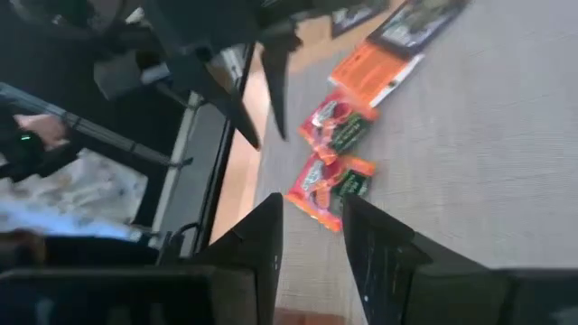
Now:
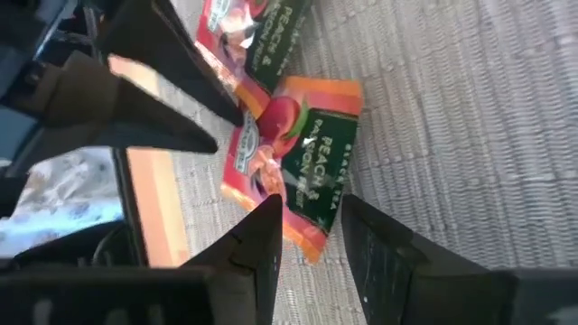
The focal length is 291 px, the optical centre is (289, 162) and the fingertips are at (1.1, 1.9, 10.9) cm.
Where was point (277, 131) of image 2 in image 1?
[332, 174]
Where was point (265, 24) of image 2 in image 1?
[344, 127]
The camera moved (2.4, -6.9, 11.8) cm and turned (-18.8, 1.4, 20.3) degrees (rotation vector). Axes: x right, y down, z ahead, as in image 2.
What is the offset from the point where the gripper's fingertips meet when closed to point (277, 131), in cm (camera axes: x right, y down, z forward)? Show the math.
Match in image 1: (332, 174)
Lens distortion: small
Without the rotation = (332, 174) rotated by (18.8, -1.4, -20.3) degrees = (311, 63)
Disparity in y = 63 - 131 = -68 px
Pixels from centre = 63 - 162 = -99 px
Depth = (focal length * move down - pixels from centre * move ahead) / disparity = (291 * (-6.9) - (-99) * 11.8) / (-68) = (-2007.9 - (-1168.2)) / (-68) = -839.7 / (-68) = 12.3 cm
Right of the camera = (x - centre x) * depth / focal length = (277 - 289) * 12.3 / 291 = -0.5 cm
Down from the camera = (y - centre y) * depth / focal length = (131 - 162) * 12.3 / 291 = -1.3 cm
From the fingertips = (right, down, depth) - fingertips = (-0.5, -1.3, 12.3) - (1.1, 1.9, 10.9) = (-1.6, -3.2, 1.4) cm
Between the fingers? no
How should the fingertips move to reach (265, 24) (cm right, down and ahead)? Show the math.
Match in image 1: (344, 127)
Lens distortion: small
Without the rotation = (344, 127) rotated by (18.8, -1.4, -20.3) degrees = (307, 6)
Disparity in x = 307 - 265 = 42 px
Pixels from centre = 307 - 289 = 18 px
Depth = (focal length * move right - pixels from centre * move ahead) / disparity = (291 * 2.4 - 18 * 11.8) / 42 = (698.4 - 212.4) / 42 = 486 / 42 = 11.6 cm
Right of the camera = (x - centre x) * depth / focal length = (265 - 289) * 11.6 / 291 = -1.0 cm
Down from the camera = (y - centre y) * depth / focal length = (24 - 162) * 11.6 / 291 = -5.5 cm
From the fingertips = (right, down, depth) - fingertips = (-1.0, -5.5, 11.6) - (1.1, 1.9, 10.9) = (-2.1, -7.4, 0.7) cm
Between the fingers? no
